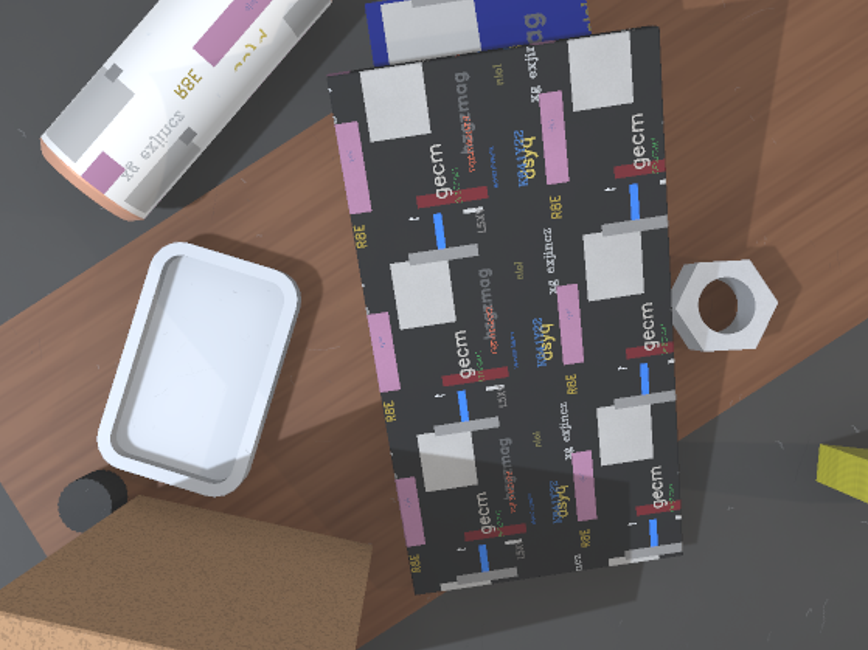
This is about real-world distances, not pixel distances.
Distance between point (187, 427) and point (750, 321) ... 252 mm
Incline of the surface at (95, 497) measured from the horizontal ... 0 degrees
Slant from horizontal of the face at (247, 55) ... 52 degrees
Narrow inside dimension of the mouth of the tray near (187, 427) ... 56 mm
